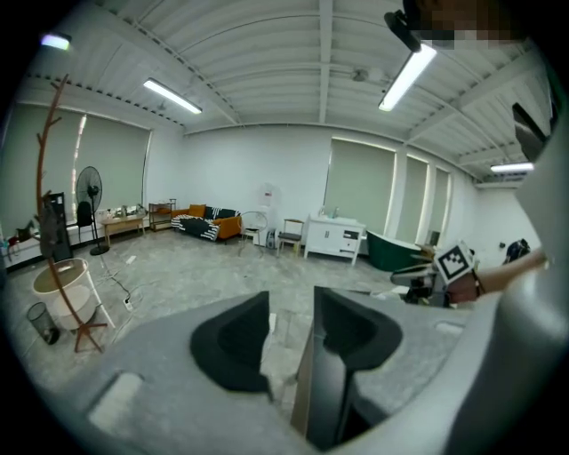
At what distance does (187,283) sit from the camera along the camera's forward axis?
1252 mm

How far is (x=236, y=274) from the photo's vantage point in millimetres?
1647

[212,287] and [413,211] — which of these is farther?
[413,211]

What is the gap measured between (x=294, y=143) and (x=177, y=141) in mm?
3164

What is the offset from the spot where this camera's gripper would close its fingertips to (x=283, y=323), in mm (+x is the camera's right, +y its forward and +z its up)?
(-79, 906, -821)

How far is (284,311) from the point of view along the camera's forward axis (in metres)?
1.166

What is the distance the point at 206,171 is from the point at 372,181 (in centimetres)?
389.4

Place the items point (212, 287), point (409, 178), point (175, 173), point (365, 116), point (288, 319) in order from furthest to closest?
point (175, 173) → point (409, 178) → point (365, 116) → point (212, 287) → point (288, 319)

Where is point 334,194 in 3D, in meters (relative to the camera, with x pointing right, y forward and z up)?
(0.911, 2.712, 0.634)

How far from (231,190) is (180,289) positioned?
2317 millimetres

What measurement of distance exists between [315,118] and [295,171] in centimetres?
116.4

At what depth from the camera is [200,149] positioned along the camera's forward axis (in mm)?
2821

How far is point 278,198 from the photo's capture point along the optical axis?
280.9cm

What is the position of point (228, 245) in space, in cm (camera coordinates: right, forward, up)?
(-122.8, 248.7, -42.3)

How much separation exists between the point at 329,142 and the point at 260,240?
2484mm

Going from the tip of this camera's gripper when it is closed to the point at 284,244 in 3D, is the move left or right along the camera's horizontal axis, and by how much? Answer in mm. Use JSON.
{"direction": "left", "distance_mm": 148}

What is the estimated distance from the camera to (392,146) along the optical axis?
229.6 cm

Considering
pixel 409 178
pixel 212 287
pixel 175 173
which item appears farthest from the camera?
pixel 175 173

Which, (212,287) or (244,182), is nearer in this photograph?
(212,287)

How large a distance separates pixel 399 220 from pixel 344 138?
7.168 ft

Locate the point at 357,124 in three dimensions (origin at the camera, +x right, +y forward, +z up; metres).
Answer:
(1.298, 2.110, 1.948)

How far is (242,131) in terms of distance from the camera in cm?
265.3

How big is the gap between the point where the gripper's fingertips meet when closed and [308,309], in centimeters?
138.6

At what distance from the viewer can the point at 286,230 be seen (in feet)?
8.206

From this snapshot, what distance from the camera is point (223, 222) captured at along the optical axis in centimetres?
240.6

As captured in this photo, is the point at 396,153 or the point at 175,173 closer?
the point at 396,153

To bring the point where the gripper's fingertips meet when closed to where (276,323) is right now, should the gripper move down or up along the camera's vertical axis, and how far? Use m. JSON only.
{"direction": "down", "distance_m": 0.816}
